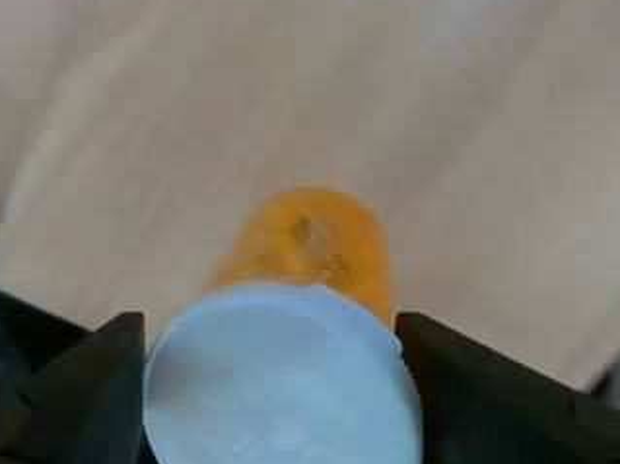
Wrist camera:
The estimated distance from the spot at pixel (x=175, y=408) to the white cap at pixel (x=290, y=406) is 2 cm.
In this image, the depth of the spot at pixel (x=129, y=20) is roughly 16 cm.
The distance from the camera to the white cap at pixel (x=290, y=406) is 9 cm.
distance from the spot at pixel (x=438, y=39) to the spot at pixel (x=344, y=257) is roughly 8 cm
